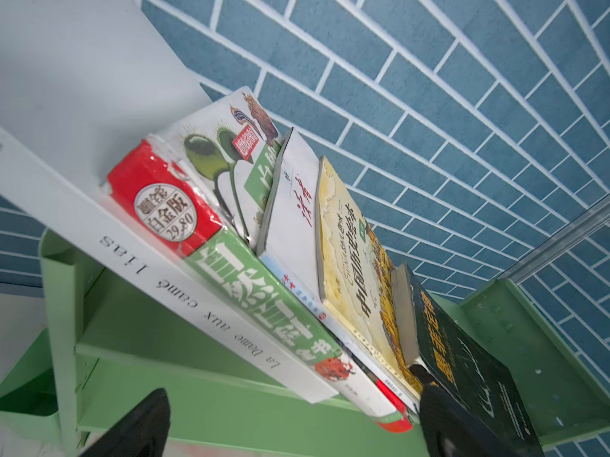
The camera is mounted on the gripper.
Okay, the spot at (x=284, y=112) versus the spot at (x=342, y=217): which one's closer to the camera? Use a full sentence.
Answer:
Of the spot at (x=284, y=112) and the spot at (x=342, y=217), the camera is closer to the spot at (x=342, y=217).
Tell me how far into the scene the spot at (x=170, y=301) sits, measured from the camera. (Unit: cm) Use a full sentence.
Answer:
The spot at (x=170, y=301) appears at a camera distance of 12.3 centimetres.
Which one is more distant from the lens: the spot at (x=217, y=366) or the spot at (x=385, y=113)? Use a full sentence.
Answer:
Measured from the camera, the farther of the spot at (x=217, y=366) and the spot at (x=385, y=113) is the spot at (x=385, y=113).
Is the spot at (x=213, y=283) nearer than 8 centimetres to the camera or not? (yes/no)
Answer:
no
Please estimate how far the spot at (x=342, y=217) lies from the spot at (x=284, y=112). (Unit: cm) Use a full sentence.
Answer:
The actual distance between the spot at (x=342, y=217) and the spot at (x=284, y=112) is close to 15.5 centimetres.
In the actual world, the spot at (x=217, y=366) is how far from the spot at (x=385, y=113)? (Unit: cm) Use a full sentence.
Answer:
The estimated distance from the spot at (x=385, y=113) to the spot at (x=217, y=366) is 34.8 centimetres.
